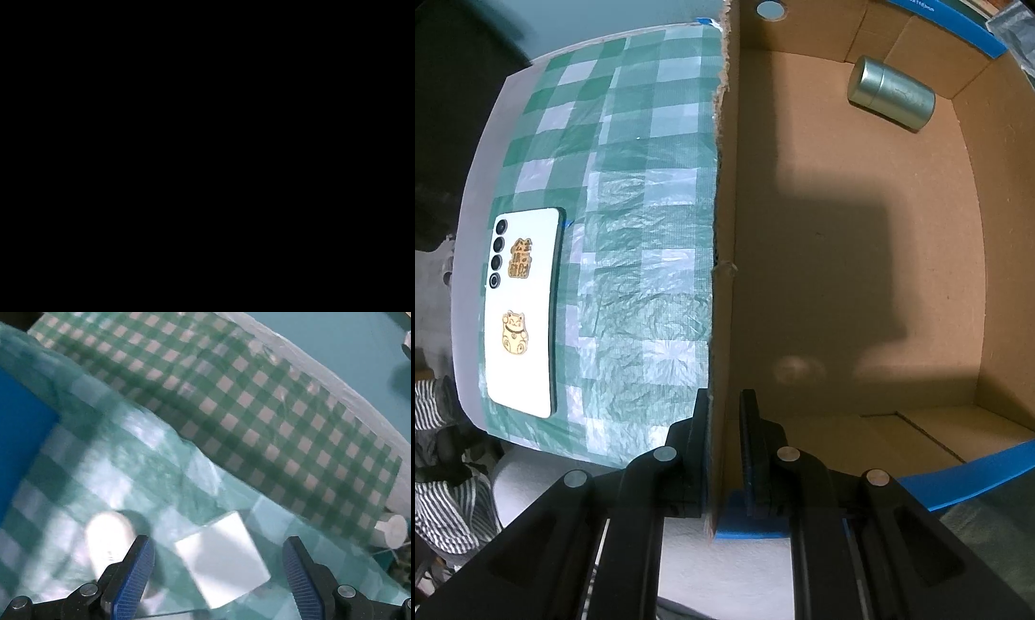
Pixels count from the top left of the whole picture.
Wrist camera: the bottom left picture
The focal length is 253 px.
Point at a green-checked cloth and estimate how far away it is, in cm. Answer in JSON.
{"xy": [229, 385], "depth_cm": 55.2}
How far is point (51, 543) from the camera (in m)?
0.18
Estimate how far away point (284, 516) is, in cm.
20.5
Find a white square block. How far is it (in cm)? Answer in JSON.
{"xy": [223, 558], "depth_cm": 16.9}
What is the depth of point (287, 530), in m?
0.20
